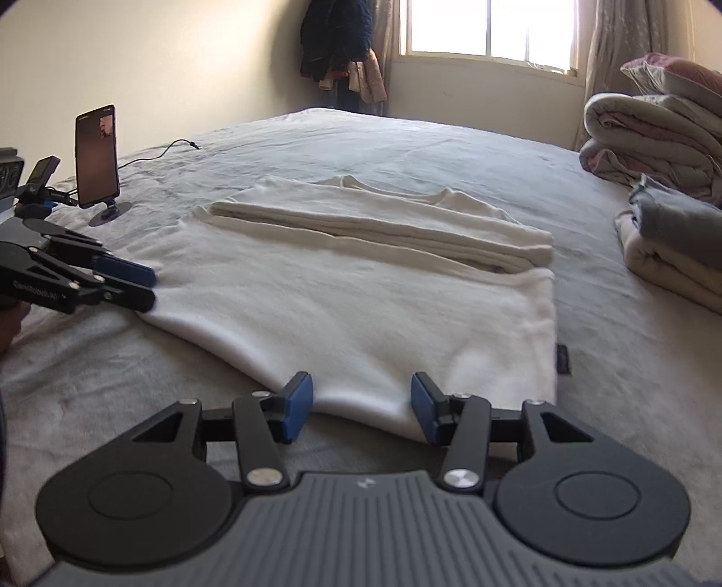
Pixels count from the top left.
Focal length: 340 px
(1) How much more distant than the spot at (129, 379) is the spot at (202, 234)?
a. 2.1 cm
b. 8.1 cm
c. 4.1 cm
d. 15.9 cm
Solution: d
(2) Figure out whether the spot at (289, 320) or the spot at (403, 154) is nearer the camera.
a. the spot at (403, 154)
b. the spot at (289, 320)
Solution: b
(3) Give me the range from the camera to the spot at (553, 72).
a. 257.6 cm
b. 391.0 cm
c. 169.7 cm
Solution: c
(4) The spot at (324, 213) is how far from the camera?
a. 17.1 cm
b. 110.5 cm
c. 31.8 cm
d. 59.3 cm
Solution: c
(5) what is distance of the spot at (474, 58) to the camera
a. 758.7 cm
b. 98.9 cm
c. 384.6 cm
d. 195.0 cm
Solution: d
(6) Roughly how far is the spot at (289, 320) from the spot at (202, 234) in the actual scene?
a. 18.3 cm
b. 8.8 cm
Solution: a
